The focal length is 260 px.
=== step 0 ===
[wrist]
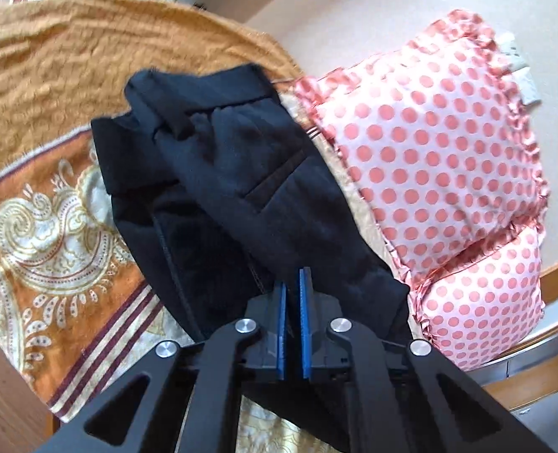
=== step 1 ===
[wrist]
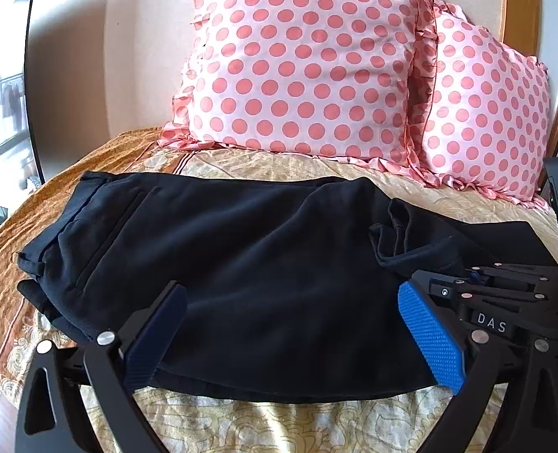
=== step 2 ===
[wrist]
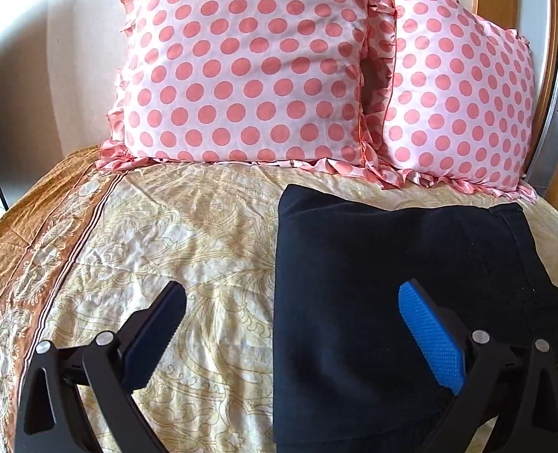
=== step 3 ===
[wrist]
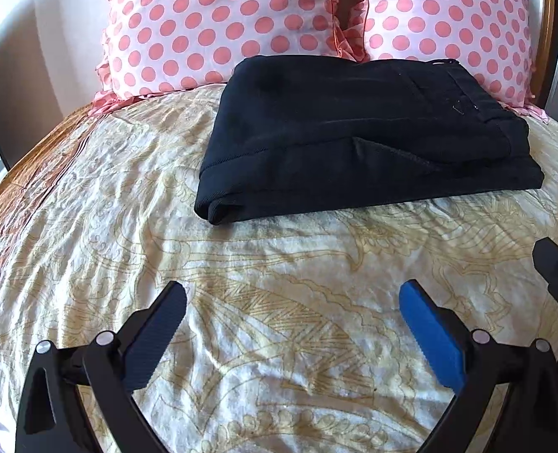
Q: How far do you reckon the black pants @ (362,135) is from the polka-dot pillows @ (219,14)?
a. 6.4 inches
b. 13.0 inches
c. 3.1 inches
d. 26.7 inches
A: b
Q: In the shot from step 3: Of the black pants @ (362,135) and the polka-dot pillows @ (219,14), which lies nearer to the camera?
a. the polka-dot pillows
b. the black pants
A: b
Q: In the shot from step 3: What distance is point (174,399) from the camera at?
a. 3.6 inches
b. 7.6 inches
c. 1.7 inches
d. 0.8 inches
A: a
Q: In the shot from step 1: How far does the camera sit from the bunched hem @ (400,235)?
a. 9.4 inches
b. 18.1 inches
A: a
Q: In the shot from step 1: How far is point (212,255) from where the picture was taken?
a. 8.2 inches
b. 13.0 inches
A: a
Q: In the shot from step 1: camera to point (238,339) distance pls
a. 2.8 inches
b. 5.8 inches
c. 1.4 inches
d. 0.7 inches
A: b
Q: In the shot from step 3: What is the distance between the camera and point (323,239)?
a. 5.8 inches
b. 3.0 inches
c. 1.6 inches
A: a
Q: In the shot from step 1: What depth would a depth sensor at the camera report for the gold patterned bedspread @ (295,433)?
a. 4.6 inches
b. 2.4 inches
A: a
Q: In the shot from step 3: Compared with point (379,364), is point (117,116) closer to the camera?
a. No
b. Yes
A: a
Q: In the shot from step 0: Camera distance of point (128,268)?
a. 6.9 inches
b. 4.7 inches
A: b
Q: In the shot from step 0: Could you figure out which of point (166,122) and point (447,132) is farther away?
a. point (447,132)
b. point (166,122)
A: a
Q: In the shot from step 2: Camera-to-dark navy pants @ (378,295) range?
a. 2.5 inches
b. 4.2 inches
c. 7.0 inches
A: c
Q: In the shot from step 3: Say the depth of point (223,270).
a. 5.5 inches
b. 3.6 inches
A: a
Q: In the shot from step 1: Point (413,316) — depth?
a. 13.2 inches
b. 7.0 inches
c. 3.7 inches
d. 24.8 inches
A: c
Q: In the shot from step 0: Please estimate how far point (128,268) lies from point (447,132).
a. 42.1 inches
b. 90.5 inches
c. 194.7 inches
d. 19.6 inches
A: d
